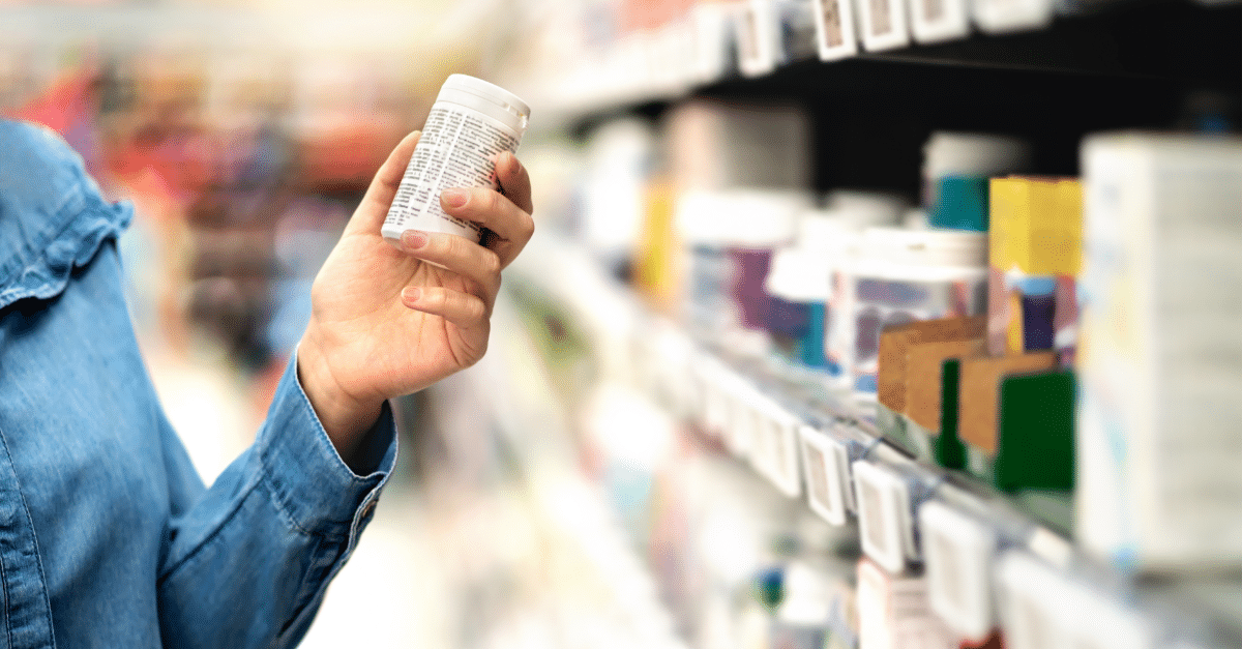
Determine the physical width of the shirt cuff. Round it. 9 centimetres
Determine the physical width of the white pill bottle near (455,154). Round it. 5 centimetres
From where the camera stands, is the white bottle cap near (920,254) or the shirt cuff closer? The white bottle cap
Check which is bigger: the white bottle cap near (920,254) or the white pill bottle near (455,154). The white pill bottle
